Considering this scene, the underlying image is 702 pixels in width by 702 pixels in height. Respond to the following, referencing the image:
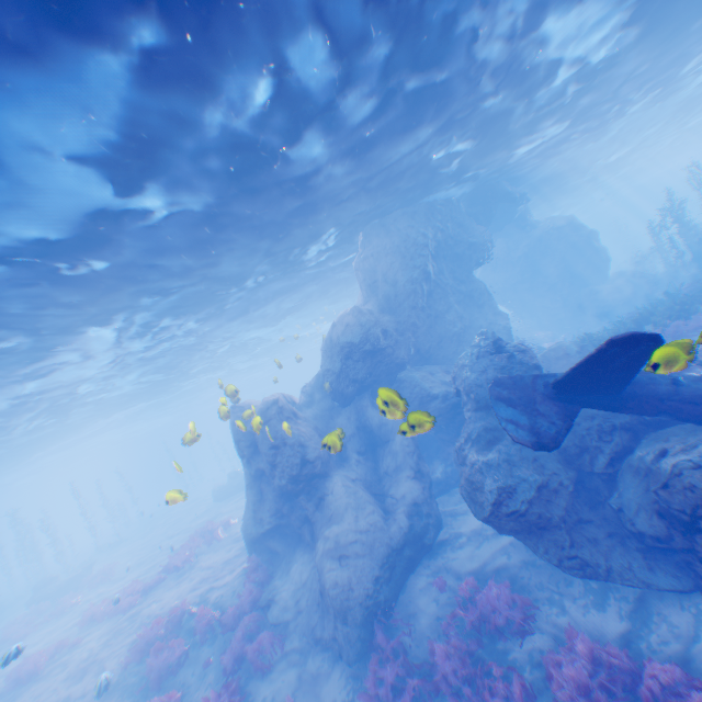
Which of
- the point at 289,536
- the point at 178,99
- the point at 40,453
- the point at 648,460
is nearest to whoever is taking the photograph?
the point at 178,99

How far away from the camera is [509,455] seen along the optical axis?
9.71 meters

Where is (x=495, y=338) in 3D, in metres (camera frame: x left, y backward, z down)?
(-5.20, -12.65, -0.45)

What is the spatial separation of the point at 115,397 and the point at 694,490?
36494 millimetres

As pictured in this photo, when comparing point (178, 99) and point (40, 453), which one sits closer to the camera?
point (178, 99)

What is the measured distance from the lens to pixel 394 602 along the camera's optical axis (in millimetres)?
10961

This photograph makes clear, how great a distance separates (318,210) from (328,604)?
1457 centimetres

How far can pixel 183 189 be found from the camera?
10.0 m

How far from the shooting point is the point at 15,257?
9508 millimetres

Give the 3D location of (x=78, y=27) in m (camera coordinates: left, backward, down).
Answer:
(4.27, -5.50, -5.07)

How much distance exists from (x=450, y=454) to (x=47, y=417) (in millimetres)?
29553

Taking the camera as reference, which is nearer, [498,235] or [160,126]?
[160,126]

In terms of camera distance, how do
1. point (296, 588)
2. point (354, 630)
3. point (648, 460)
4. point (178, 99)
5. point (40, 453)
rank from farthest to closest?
1. point (40, 453)
2. point (296, 588)
3. point (354, 630)
4. point (648, 460)
5. point (178, 99)

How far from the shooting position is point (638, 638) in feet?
25.7

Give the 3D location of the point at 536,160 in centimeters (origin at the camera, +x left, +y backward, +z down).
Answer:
(-1188, -2244, -1217)

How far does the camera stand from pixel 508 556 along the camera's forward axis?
10852 millimetres

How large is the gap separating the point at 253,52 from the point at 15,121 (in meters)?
4.59

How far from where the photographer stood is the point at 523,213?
28.2m

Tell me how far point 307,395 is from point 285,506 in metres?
5.26

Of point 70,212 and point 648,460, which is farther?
point 70,212

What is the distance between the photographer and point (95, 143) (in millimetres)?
7461

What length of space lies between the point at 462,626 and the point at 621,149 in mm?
38256

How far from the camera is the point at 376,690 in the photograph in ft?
30.5
